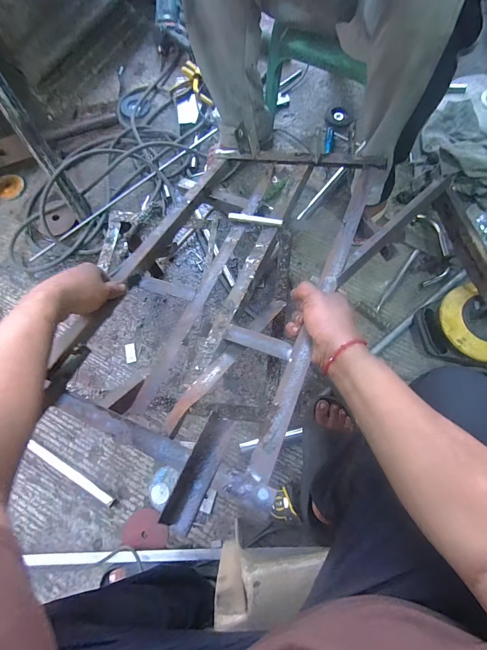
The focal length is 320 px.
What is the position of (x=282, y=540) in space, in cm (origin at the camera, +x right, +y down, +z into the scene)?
(8.4, 46.9, 70.3)

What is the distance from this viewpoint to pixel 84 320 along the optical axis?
18.67 inches

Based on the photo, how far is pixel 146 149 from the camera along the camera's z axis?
1.034 meters

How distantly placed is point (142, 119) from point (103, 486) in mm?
1126

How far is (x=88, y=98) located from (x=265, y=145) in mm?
666

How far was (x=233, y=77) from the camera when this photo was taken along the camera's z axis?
81.0 centimetres

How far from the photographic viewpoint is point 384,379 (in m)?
0.322

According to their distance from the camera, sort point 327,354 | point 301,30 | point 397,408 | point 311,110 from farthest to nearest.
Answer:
point 311,110 → point 301,30 → point 327,354 → point 397,408

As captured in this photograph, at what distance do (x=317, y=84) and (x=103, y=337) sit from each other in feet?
3.686

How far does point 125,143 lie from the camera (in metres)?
1.058

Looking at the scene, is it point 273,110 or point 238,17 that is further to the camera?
point 273,110

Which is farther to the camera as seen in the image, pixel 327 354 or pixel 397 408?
pixel 327 354

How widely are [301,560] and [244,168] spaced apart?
1.014 m

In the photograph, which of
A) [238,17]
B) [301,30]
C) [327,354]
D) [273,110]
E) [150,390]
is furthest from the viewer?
[273,110]

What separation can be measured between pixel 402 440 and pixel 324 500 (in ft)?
1.263

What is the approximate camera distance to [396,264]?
90.3cm

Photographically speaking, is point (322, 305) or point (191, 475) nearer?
point (191, 475)

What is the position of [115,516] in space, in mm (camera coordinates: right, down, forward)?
(-294, 439, 741)

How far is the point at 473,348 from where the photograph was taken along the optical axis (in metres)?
0.747

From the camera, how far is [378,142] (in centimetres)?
68.7

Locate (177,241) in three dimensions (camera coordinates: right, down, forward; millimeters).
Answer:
(-196, -249, 960)

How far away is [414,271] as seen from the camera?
89.0 cm

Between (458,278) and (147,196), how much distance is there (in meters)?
0.924
